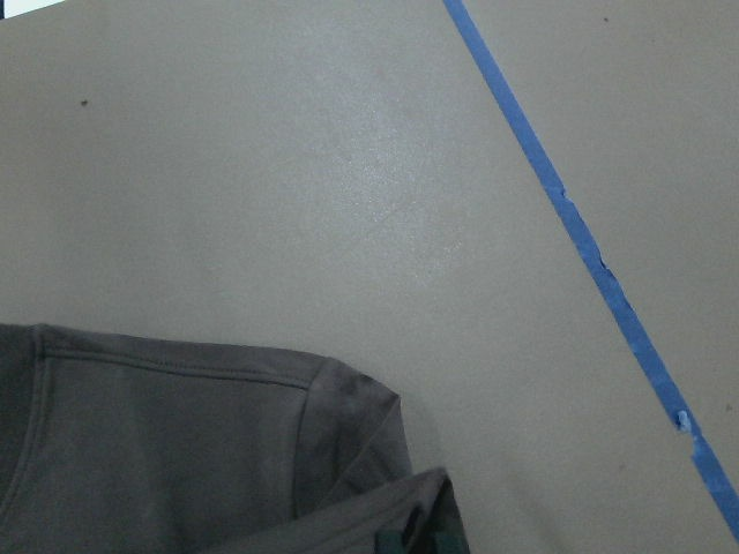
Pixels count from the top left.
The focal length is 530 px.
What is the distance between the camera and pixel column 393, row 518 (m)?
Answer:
about 0.154 m
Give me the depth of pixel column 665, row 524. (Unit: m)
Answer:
about 0.218 m
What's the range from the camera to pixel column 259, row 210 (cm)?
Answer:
about 27.1 cm
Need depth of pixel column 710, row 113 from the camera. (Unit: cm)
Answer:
about 28.4 cm
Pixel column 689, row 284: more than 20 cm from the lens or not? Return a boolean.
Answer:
true
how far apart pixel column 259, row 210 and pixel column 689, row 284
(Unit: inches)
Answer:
about 8.3 in
